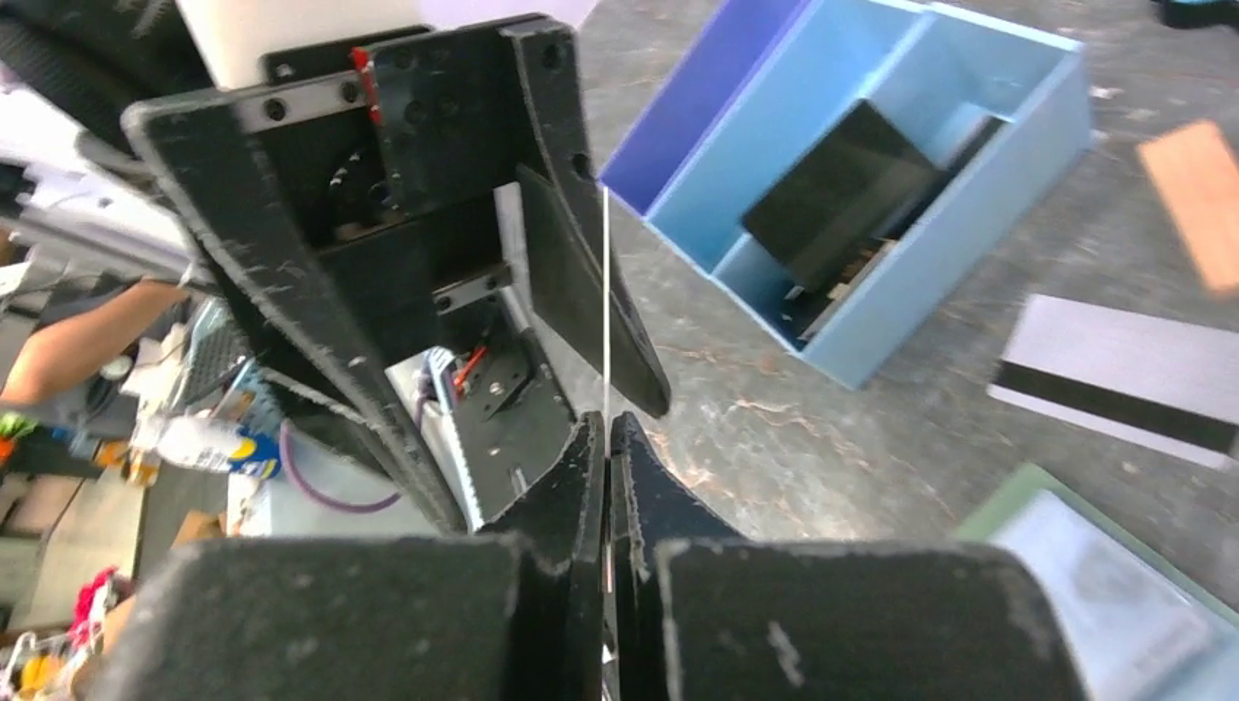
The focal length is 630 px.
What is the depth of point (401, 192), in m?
0.189
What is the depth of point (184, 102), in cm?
14.0
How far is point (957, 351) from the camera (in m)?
0.313
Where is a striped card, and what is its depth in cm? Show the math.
Pixel: (1125, 380)
Opposite edges: (1107, 434), (1143, 314)
Size in the image = sqrt((1143 - 1107)**2 + (434 - 314)**2) = 125 px
Actual size ~ 5.4 cm
Distance = focal length * actual size / size in the image = 630 * 5.4 / 125 = 27.2 cm
